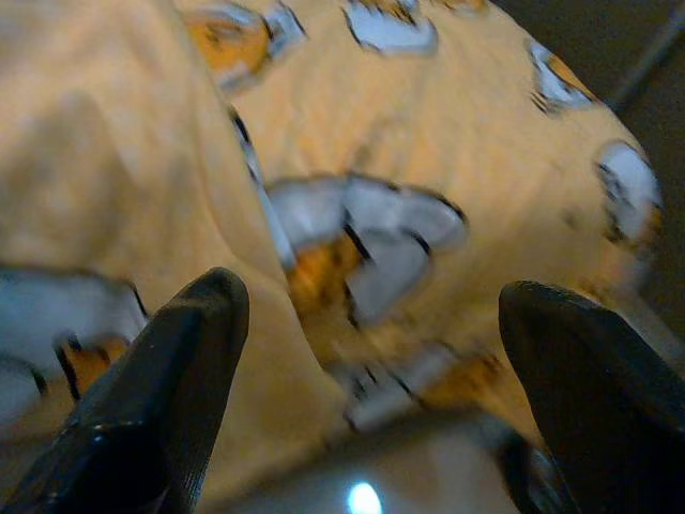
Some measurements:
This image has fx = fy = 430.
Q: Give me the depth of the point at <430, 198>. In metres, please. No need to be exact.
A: 0.38 m
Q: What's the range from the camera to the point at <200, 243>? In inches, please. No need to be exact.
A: 11 in
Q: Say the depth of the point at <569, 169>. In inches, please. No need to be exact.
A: 18 in
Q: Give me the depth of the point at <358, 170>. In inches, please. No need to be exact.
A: 14 in
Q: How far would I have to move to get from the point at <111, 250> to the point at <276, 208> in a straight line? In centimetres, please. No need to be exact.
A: 11 cm
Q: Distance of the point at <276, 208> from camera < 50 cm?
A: yes
